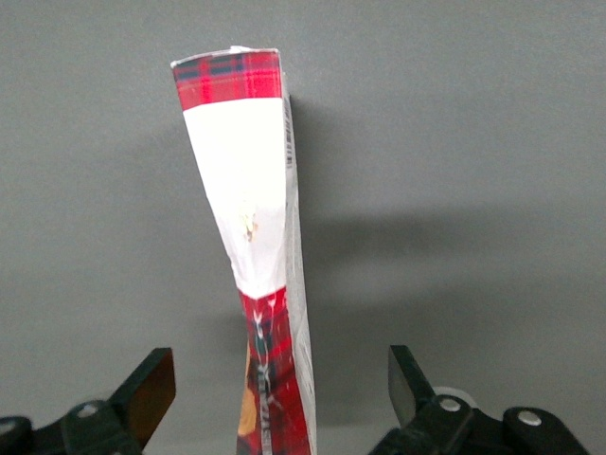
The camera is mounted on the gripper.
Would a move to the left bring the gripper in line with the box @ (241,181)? Yep.
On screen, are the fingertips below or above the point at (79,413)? Above.
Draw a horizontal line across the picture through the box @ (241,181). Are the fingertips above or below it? Below.
